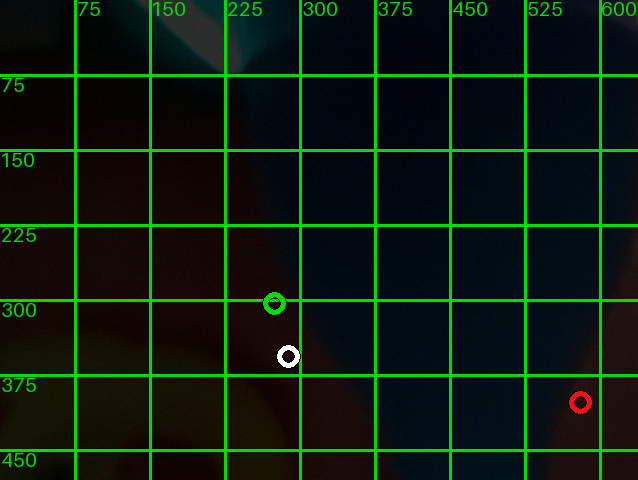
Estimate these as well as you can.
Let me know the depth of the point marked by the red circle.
approx. 6.6 cm
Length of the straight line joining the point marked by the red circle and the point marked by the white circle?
approx. 3.6 cm
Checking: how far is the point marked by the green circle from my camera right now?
approx. 7.3 cm
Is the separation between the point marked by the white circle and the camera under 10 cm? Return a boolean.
true
